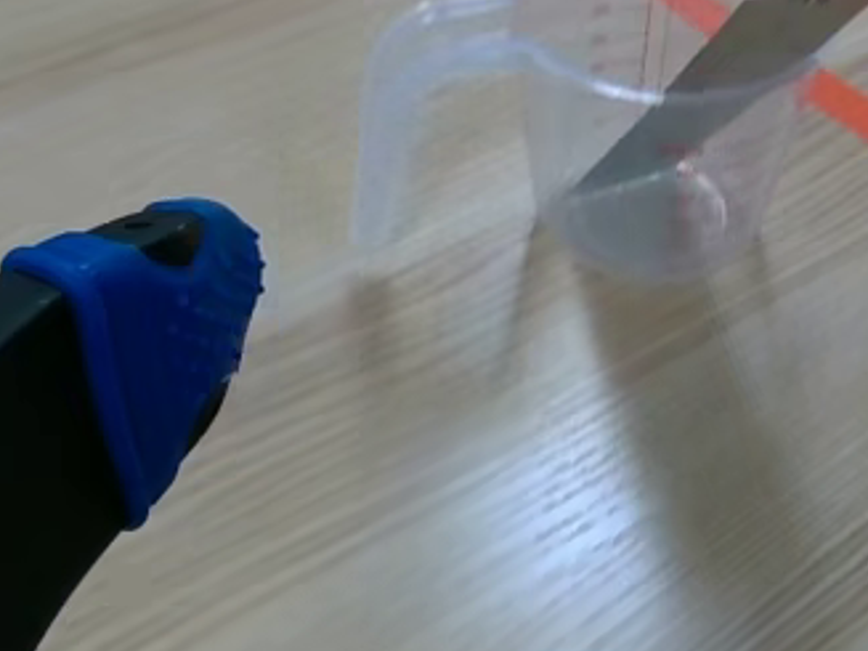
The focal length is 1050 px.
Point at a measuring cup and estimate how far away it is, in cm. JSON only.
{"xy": [595, 46], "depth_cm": 33.9}
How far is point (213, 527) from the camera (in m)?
0.27
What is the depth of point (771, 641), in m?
0.25
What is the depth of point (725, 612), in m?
0.25
